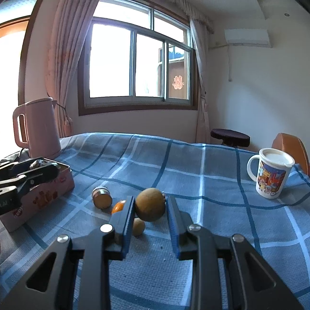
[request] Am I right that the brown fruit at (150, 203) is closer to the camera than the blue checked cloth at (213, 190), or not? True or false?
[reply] true
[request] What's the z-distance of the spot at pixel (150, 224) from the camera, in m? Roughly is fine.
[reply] 0.21
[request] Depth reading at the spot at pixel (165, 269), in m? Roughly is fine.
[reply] 0.13
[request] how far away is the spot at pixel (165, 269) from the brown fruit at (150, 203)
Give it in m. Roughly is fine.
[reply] 0.10
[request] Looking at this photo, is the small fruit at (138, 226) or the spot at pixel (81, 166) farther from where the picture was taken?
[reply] spot at pixel (81, 166)
